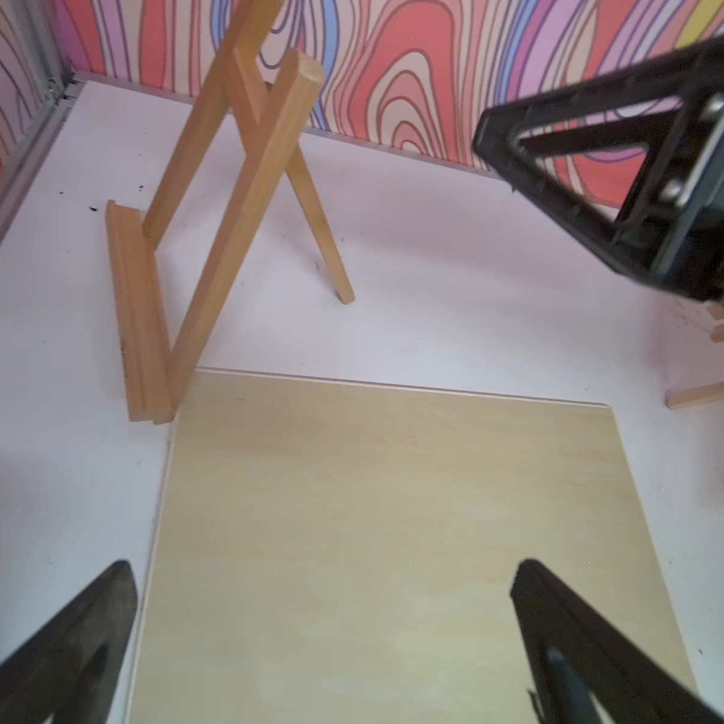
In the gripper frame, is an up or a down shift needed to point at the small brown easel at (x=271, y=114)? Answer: up
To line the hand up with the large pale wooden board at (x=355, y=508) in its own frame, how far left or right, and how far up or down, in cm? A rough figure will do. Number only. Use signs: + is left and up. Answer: -3, -18
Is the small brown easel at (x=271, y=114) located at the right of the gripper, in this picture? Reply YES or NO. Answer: NO
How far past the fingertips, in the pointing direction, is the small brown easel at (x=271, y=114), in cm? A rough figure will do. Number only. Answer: 16
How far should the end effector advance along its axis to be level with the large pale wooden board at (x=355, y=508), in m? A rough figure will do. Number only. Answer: 0.19
